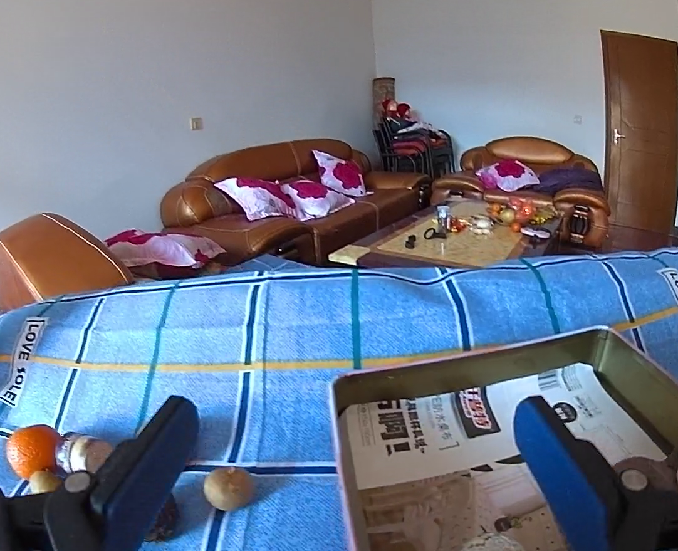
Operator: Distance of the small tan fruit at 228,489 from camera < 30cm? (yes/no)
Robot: Yes.
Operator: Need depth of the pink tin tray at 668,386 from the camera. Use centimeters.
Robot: ~16.1cm.
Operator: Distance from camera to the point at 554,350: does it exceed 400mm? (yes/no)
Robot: No.
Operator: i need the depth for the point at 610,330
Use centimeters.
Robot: ~22.0cm.
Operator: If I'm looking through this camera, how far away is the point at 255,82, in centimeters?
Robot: ~283.3cm.
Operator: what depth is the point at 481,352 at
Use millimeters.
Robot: ~222mm.
